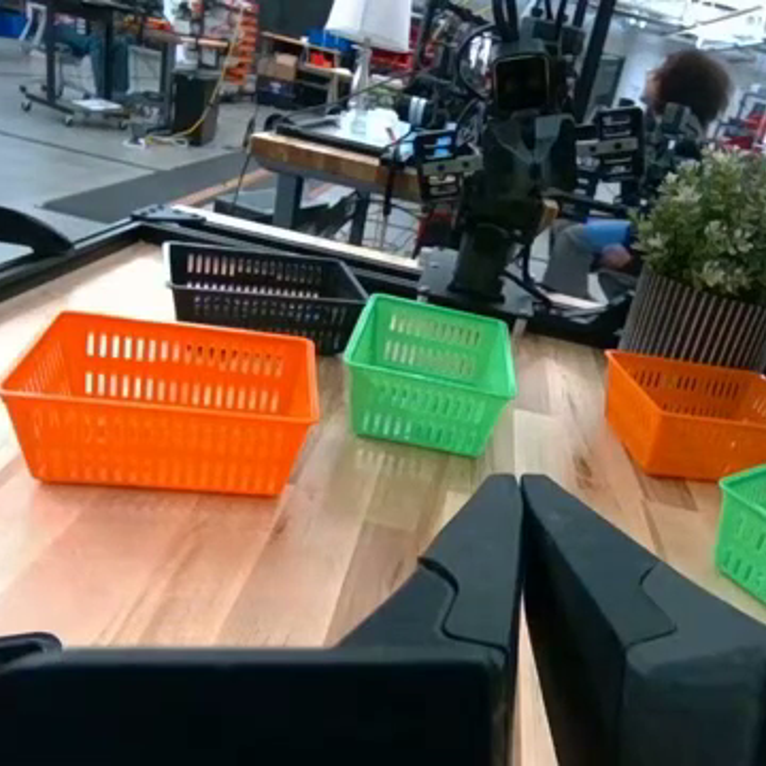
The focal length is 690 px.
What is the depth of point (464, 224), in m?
0.728
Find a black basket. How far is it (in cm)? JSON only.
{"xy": [281, 301], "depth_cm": 54.1}
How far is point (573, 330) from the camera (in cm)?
76.1
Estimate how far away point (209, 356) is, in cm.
44.0
